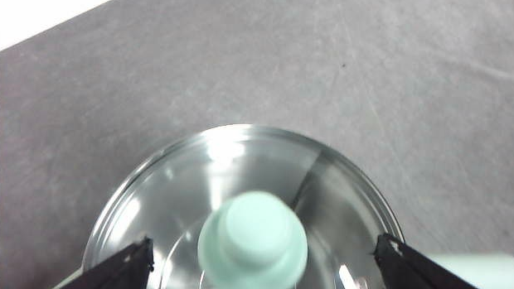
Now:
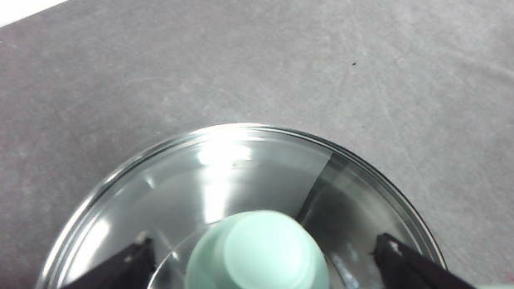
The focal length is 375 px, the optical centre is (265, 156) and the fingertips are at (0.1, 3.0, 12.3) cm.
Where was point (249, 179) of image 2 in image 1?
[248, 172]
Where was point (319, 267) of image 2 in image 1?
[298, 234]
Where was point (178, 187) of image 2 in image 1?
[191, 178]
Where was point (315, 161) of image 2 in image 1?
[305, 157]
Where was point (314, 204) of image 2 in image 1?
[306, 194]
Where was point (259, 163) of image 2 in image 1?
[256, 159]
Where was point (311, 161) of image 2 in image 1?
[302, 157]
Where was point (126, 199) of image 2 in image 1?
[152, 186]
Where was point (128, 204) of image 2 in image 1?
[153, 190]
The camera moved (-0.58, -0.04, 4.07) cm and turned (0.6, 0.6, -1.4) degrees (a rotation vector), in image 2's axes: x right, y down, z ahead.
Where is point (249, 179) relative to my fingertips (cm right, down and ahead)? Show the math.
In image 1: (248, 172)
Lens distortion: small
With the camera's turn undone = (248, 172) rotated by (-0.6, -0.6, 1.4) degrees = (244, 175)
Disparity in x = 244 − 249 = -5 px, too small to triangulate
Depth by eye ≈ 18.9 cm
Right of the camera = (x − centre x) × depth / focal length = (249 − 265) × 18.9 / 375 = -0.8 cm
Down from the camera = (y − centre y) × depth / focal length = (179 − 156) × 18.9 / 375 = 1.2 cm
Offset = (right, down, depth) − fingertips = (-0.8, 1.2, 18.9) − (0.1, 3.0, 12.3) = (-0.9, -1.8, 6.6) cm
Is that point where the fingertips would close? no
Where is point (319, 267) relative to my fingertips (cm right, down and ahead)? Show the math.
In image 1: (298, 234)
Lens distortion: small
With the camera's turn undone = (298, 234) rotated by (-0.6, -0.6, 1.4) degrees = (292, 239)
Disparity in y = 239 − 267 = -28 px
Pixels from centre = 239 − 156 = 83 px
Depth = (focal length × move down − pixels from centre × move ahead) / disparity = (375 × (-0.04) − 83 × 4.07) / (-28) = (-15 − 337.81) / (-28) = -352.81 / (-28) = 12.6 cm
Right of the camera = (x − centre x) × depth / focal length = (319 − 265) × 12.6 / 375 = 1.8 cm
Down from the camera = (y − centre y) × depth / focal length = (267 − 156) × 12.6 / 375 = 3.7 cm
Offset = (right, down, depth) − fingertips = (1.8, 3.7, 12.6) − (0.1, 3.0, 12.3) = (1.7, 0.7, 0.3) cm
Is that point where the fingertips would close? yes
